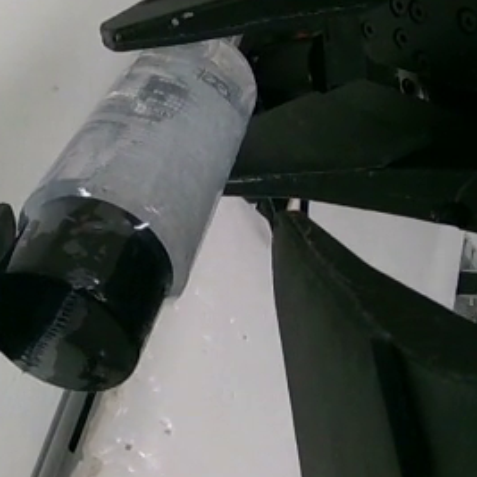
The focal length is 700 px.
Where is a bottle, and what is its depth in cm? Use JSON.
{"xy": [111, 227], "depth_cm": 12.7}
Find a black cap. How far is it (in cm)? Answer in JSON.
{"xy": [72, 308], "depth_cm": 11.8}
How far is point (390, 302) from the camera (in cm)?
9.2
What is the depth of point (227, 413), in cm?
50.9
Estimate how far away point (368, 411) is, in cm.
7.8
